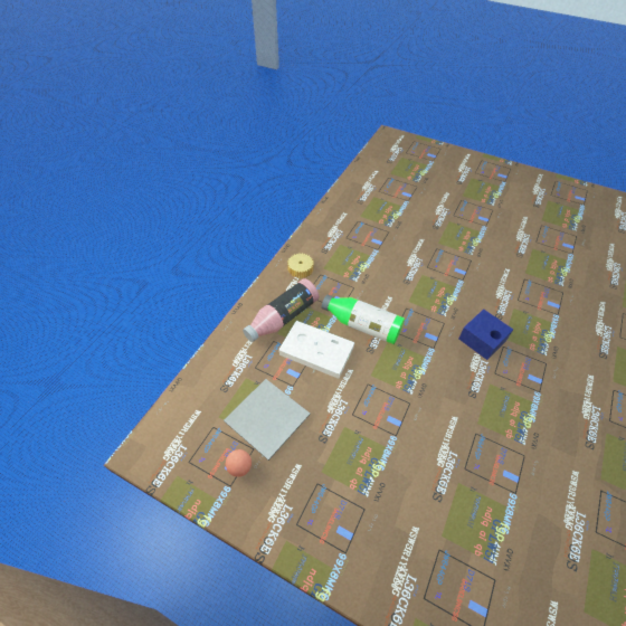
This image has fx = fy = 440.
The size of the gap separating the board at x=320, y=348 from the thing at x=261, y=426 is 5.8 centimetres.
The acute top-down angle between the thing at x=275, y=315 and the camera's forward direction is 45 deg.
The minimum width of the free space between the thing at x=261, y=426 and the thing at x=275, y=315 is 7.5 centimetres.
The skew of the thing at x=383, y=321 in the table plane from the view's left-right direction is 27 deg.
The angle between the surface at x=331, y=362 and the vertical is 89 deg.
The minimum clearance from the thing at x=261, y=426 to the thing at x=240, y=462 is 1.9 centimetres.
